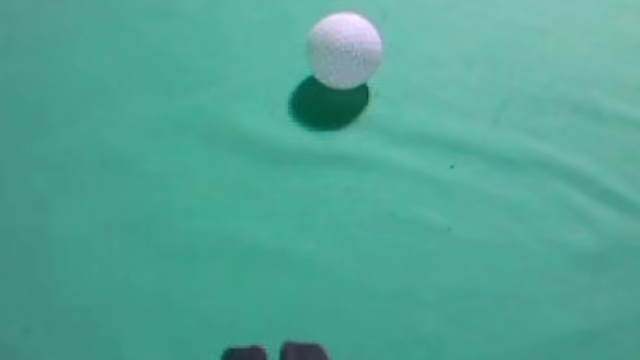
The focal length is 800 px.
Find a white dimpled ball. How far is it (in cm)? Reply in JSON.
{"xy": [344, 41], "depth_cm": 40.5}
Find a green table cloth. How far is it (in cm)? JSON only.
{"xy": [27, 59], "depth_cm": 46.2}
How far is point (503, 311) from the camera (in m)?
0.331
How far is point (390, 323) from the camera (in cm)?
32.9
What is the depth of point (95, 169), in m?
0.397
